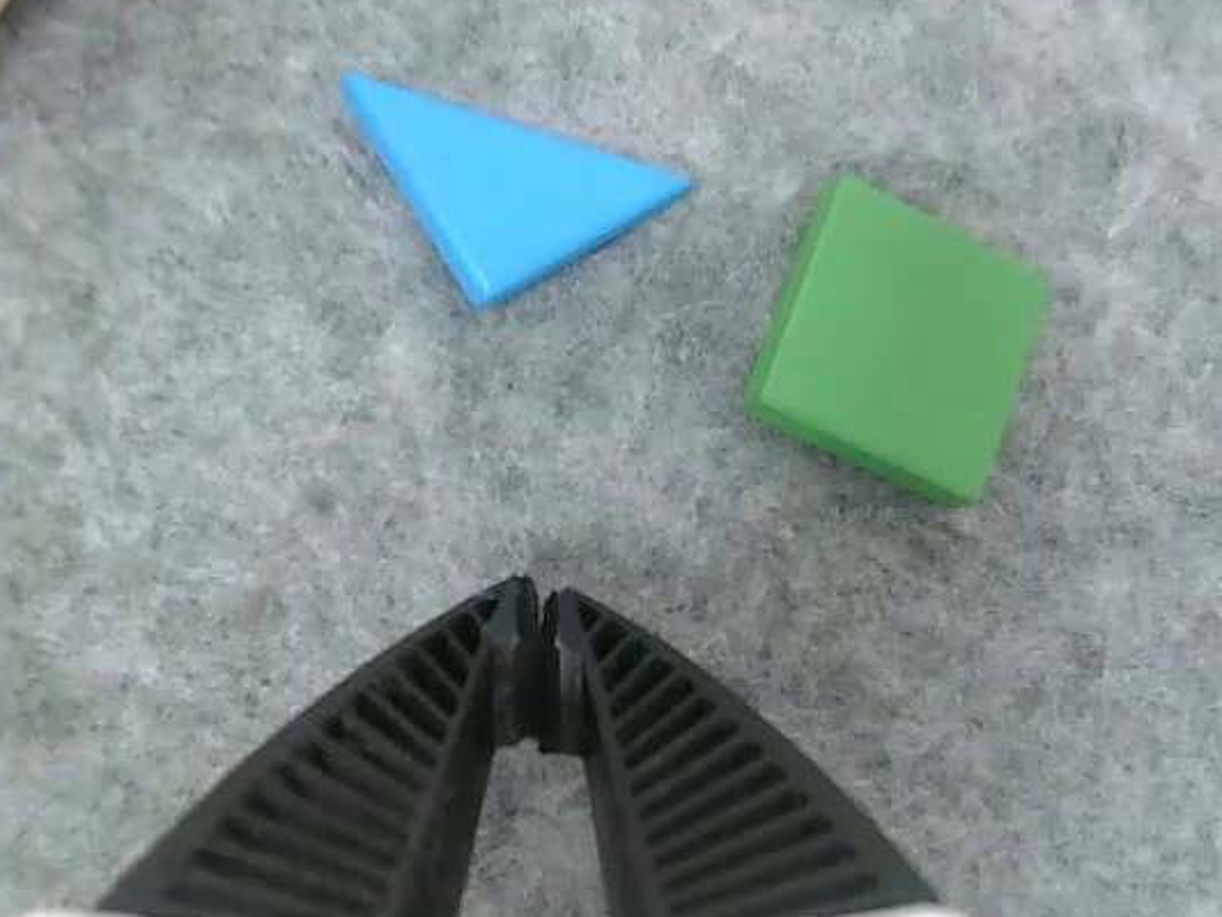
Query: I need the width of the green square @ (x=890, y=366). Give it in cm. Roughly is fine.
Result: approx. 4 centimeters
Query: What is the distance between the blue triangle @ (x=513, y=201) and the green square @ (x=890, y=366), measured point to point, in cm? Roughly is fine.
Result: approx. 6 centimeters
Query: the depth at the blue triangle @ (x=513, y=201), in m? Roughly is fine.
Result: approx. 0.14 meters
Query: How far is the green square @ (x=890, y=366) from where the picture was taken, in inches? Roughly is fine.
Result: approx. 6 inches
